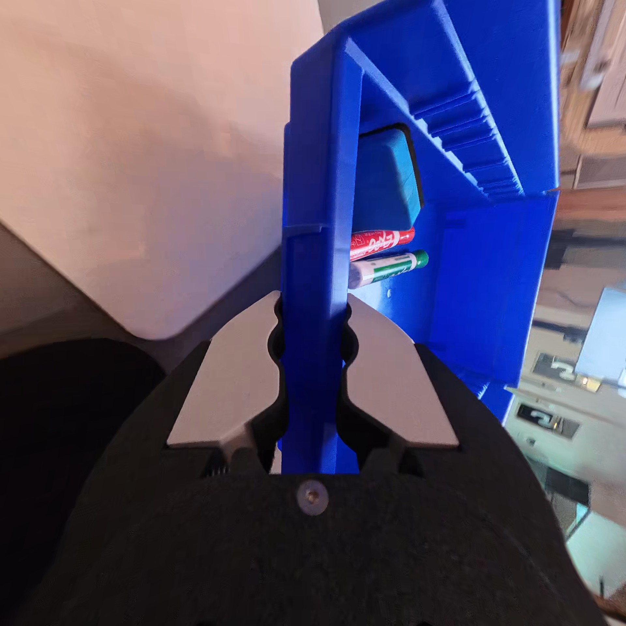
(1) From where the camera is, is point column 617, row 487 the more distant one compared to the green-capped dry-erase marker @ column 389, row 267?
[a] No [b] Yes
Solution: [b]
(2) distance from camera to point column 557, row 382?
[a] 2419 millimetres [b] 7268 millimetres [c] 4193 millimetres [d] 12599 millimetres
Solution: [c]
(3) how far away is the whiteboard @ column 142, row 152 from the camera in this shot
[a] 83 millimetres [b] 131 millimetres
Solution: [b]
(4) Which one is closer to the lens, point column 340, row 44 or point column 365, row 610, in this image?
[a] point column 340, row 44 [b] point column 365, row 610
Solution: [b]
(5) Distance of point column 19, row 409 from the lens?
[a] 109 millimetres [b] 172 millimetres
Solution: [a]
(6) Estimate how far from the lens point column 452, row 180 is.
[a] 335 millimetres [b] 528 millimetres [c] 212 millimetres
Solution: [c]
